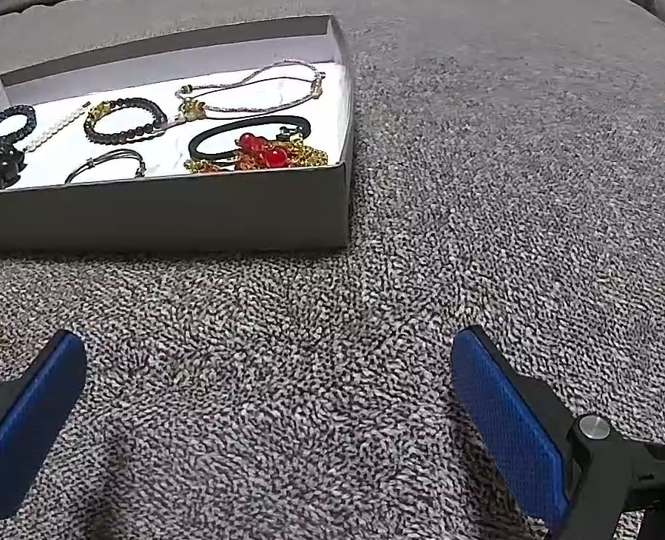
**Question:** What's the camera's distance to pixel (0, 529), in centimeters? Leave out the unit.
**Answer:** 10.1

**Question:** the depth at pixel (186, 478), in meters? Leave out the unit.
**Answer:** 0.119

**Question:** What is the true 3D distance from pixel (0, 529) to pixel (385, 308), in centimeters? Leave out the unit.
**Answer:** 14.9

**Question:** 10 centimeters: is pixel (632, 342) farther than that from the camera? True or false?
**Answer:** True

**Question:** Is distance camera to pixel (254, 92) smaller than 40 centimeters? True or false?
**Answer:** True

